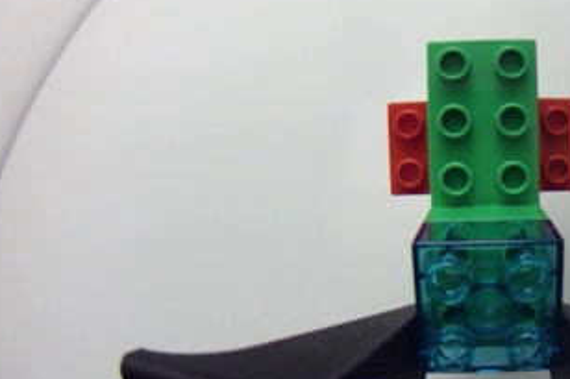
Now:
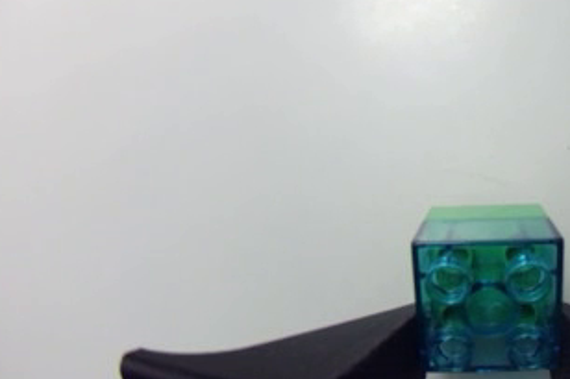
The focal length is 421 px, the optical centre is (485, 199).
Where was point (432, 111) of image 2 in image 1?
hidden
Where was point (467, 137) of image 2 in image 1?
hidden
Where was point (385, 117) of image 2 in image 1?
hidden
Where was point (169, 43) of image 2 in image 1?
[284, 212]
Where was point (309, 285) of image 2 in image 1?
out of view
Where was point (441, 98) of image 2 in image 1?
hidden
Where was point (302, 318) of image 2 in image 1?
out of view
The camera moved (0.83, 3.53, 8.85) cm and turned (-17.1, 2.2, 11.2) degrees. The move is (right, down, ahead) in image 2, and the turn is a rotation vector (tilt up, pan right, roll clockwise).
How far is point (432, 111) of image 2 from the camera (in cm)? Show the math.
In image 1: hidden, so can't triangulate
Depth ≈ 13.4 cm
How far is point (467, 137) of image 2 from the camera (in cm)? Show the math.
In image 1: hidden, so can't triangulate
Depth ≈ 13.2 cm
